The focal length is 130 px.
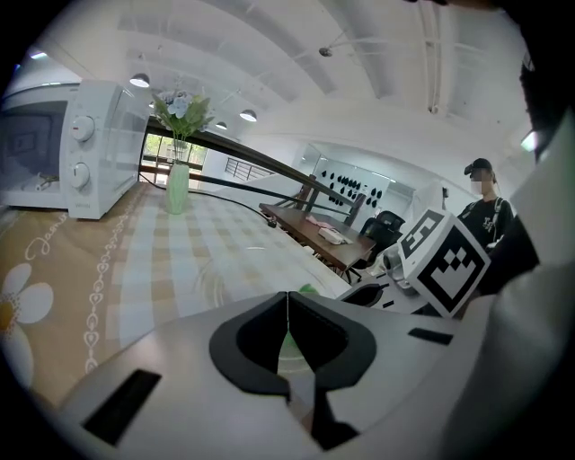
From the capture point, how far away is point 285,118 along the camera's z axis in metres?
3.580

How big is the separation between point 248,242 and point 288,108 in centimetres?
492.2

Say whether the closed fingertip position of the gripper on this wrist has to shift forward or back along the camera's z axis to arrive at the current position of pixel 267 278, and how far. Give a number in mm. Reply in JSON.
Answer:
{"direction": "forward", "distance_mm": 132}

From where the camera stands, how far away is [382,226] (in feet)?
4.391

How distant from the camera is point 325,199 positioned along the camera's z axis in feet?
12.735

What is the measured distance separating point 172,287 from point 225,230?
20.6cm

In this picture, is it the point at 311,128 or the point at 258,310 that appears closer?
the point at 258,310

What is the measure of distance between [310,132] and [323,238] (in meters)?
3.542

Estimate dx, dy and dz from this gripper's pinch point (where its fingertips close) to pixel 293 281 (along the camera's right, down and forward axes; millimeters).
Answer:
(6, 53, 149)

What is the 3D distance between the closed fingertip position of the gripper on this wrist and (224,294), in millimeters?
123

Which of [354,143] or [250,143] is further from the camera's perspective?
[250,143]

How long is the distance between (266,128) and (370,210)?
14.452ft

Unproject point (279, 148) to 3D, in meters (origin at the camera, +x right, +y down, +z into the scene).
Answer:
(-0.202, -2.595, 4.092)

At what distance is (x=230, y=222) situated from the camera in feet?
1.284

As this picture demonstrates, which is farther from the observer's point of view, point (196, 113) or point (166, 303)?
point (196, 113)

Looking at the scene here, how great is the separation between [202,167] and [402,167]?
23.365ft

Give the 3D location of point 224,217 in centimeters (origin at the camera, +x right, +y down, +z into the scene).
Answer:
(-19.1, -3.1, 40.0)

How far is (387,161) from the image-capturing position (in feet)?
8.366

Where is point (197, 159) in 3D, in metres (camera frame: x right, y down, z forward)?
(-3.885, -3.004, 4.996)

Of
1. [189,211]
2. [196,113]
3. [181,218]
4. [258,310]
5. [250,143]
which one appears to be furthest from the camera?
[250,143]

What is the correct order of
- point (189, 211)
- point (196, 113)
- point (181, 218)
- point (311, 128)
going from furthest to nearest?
point (311, 128) > point (189, 211) > point (181, 218) > point (196, 113)

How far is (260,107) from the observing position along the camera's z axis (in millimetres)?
3982

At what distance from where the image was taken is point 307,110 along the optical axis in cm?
307.6

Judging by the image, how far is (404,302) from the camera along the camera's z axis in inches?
3.62

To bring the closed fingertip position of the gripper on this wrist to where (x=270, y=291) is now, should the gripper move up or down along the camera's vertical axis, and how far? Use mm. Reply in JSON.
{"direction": "down", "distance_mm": 52}

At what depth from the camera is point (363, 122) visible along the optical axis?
2.266 m

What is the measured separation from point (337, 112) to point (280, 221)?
3.554m
